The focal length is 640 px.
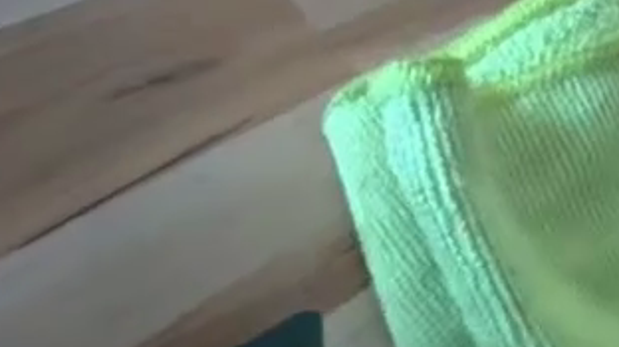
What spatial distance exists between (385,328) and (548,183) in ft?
0.164

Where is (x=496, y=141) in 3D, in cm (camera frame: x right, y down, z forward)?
(4.1, -0.7, 13.8)

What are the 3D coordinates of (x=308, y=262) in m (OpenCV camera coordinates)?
(0.000, 0.020, 0.144)

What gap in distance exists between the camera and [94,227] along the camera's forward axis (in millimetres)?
140

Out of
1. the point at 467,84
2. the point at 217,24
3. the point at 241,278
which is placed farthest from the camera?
the point at 217,24

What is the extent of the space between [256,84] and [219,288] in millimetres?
50

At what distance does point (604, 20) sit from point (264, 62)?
85 mm

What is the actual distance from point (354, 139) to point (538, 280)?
0.157 ft

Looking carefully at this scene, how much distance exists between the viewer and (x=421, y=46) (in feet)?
0.568

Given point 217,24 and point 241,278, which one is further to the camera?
point 217,24

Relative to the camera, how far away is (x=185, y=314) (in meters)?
0.136

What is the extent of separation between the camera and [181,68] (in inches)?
6.20

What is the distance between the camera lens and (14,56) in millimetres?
151

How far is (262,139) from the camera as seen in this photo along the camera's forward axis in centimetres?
15.4

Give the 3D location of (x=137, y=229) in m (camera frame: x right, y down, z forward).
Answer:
(-0.035, 0.012, 0.141)

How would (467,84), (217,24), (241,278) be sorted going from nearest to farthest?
(467,84), (241,278), (217,24)

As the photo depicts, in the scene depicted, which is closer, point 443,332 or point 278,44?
point 443,332

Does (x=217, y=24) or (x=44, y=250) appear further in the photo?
(x=217, y=24)

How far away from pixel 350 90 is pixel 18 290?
0.257 feet

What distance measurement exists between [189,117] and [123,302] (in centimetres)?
4.3

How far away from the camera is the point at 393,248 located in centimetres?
12.8

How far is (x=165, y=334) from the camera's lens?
5.26 inches

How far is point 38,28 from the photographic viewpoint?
15.5 cm
